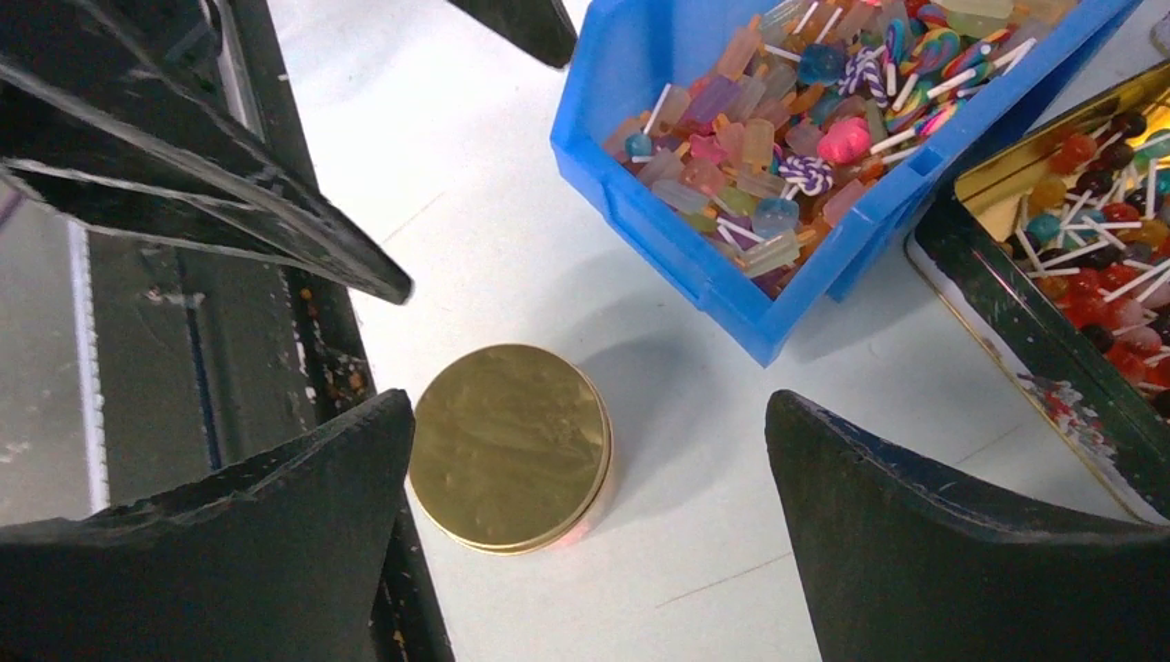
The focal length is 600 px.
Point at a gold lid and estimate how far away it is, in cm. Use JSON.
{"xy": [513, 442], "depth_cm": 23.5}
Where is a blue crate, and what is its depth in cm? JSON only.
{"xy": [651, 42], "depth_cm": 28.1}
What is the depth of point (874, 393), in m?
0.288
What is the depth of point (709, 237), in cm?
27.9
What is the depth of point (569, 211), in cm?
34.6
